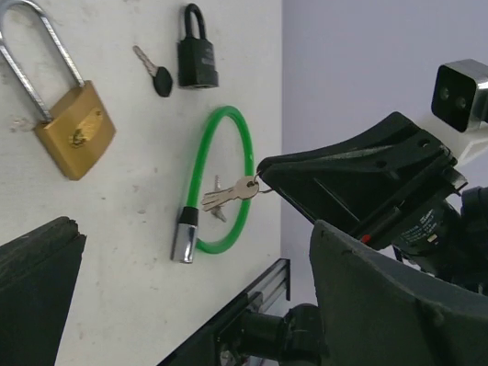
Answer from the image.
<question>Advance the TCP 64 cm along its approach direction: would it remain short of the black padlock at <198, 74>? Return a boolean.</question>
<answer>false</answer>
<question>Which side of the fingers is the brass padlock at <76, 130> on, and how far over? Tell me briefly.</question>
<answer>Close to 8.1 cm to the left.</answer>
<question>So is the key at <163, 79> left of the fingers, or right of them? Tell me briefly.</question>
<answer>left</answer>
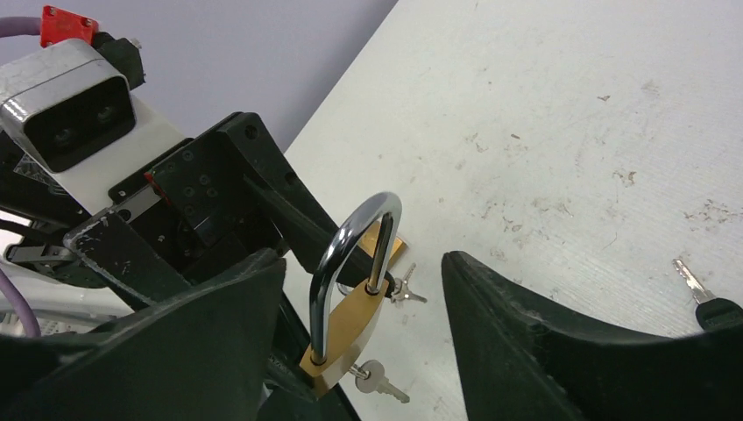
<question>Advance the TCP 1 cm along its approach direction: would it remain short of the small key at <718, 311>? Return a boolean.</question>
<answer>true</answer>
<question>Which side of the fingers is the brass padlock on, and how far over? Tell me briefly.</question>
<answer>Close to 0.9 cm to the left.</answer>
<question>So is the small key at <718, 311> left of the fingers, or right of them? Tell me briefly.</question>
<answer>right</answer>
